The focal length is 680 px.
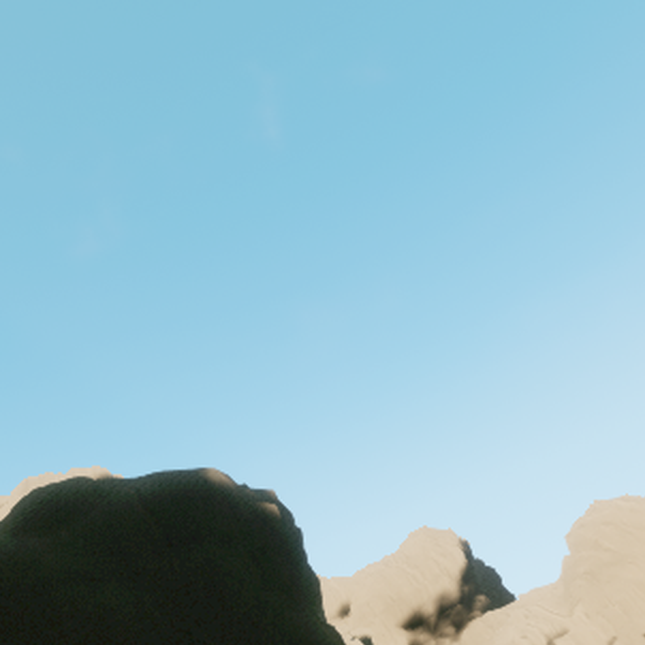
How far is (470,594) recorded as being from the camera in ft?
286

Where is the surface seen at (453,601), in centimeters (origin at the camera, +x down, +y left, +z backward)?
(2872, -1282, -8533)

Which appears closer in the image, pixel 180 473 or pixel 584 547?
pixel 180 473

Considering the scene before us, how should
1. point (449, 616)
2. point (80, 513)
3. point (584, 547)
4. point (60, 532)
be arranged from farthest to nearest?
point (449, 616) > point (584, 547) > point (80, 513) > point (60, 532)

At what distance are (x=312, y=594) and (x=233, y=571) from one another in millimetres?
4004

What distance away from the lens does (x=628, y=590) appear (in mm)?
68839

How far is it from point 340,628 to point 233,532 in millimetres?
35519

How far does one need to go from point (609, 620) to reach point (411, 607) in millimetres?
21696

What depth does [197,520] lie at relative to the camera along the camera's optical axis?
71.6 feet

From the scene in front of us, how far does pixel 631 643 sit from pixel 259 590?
2225 inches

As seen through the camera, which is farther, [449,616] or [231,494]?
[449,616]

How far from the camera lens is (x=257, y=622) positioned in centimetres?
1901

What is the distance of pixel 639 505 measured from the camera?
7477cm

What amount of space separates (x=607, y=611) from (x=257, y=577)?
56693 mm

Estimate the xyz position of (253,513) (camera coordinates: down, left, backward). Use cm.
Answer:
(588, 256, -2380)

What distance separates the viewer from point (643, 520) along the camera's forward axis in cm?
7320

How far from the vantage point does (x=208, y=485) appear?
23595 millimetres

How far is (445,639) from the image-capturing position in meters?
81.4

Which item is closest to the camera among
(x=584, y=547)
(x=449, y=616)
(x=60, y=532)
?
(x=60, y=532)

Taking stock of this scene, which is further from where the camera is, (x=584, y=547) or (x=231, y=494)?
(x=584, y=547)

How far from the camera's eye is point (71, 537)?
22.4 meters

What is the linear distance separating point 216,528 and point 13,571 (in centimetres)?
601

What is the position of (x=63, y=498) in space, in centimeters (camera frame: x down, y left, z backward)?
(624, 979, -2573)
